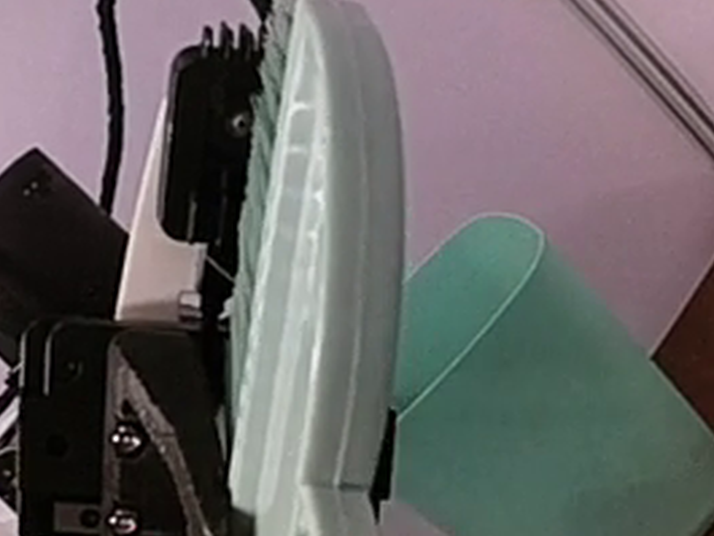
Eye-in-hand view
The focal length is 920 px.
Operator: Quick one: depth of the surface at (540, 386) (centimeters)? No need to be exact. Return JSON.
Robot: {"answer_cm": 57}
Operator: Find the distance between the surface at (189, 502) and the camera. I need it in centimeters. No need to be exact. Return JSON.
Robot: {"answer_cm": 17}
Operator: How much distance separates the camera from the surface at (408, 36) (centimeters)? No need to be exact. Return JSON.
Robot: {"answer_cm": 87}
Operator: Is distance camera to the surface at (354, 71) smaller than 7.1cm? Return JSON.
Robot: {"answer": false}
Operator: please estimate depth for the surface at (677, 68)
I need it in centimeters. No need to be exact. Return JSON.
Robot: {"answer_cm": 93}
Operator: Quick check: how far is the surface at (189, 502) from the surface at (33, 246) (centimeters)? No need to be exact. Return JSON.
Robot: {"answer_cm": 16}
